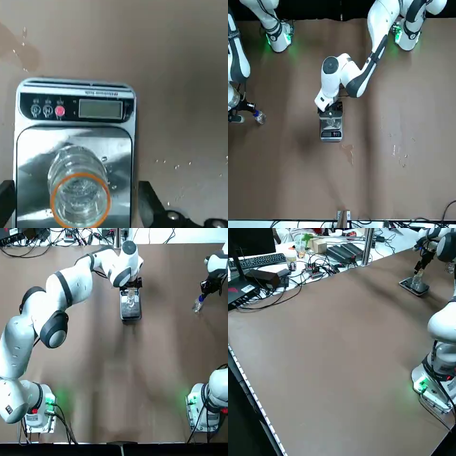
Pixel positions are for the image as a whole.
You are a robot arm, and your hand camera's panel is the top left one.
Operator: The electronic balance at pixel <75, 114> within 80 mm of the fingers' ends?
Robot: No.
